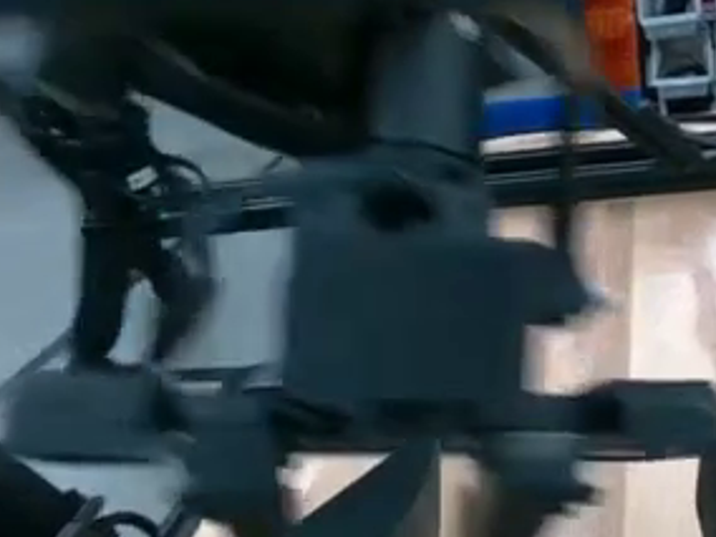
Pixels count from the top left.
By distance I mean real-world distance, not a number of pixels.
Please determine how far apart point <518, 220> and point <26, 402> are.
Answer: 44.8 cm
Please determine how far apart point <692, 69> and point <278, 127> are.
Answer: 230.4 cm
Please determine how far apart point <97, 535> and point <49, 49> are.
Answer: 21.3 cm
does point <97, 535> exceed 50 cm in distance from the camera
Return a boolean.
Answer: false
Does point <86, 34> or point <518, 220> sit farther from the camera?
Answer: point <518, 220>
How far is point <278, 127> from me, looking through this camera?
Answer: 20.9 cm
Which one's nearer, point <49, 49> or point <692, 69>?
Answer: point <49, 49>
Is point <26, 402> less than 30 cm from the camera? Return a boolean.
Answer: true
